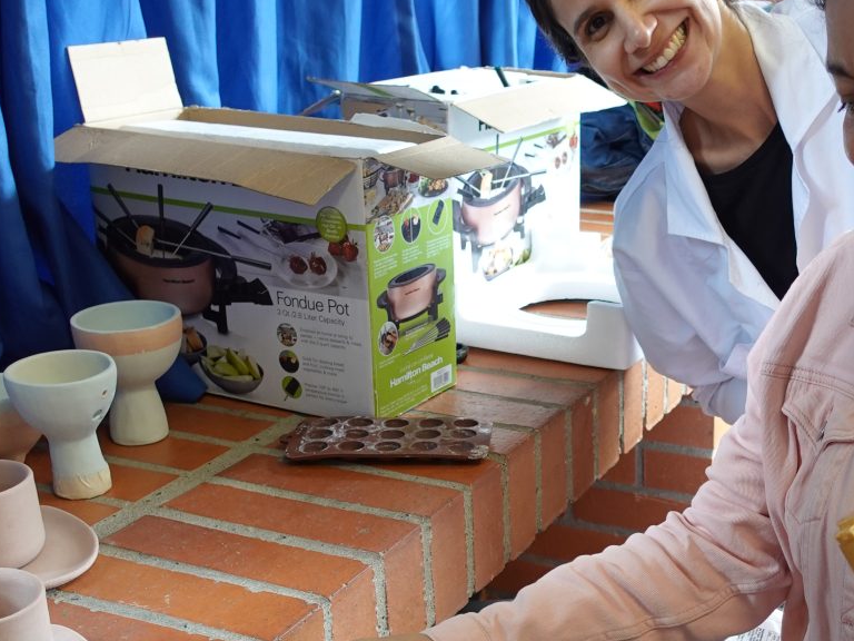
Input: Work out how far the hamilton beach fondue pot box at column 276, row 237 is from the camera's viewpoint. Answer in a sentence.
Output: The hamilton beach fondue pot box at column 276, row 237 sits 1.43 m from the camera.
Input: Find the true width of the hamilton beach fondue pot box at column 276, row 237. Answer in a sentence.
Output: The hamilton beach fondue pot box at column 276, row 237 is roughly 0.24 m across.
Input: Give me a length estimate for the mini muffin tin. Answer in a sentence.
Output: Physically, the mini muffin tin is about 0.16 m in length.
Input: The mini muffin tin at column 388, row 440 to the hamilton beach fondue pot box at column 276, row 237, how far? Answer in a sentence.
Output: The real-world distance between the mini muffin tin at column 388, row 440 and the hamilton beach fondue pot box at column 276, row 237 is approximately 0.19 m.
